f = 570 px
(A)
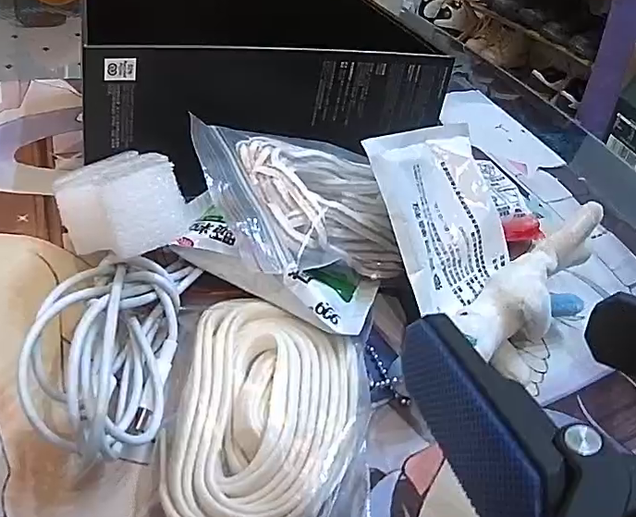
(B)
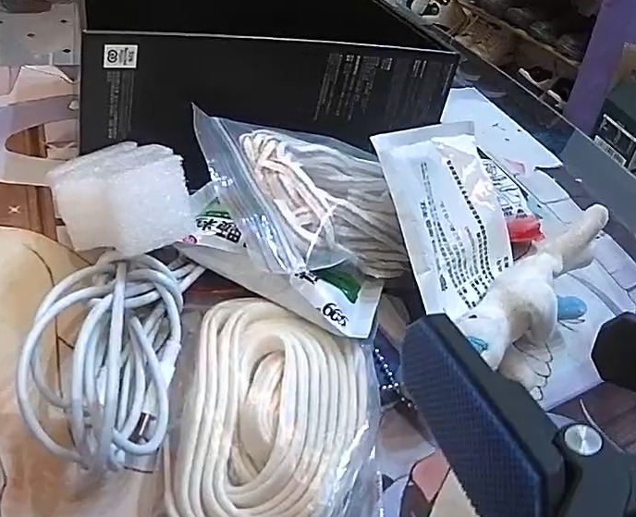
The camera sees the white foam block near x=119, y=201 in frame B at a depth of 5.6 inches.
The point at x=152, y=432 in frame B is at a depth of 5.7 inches.
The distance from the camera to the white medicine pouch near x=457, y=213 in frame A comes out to 9.2 inches.
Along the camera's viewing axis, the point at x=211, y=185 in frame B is 7.8 inches out.
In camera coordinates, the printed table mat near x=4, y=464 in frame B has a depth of 5.3 inches.
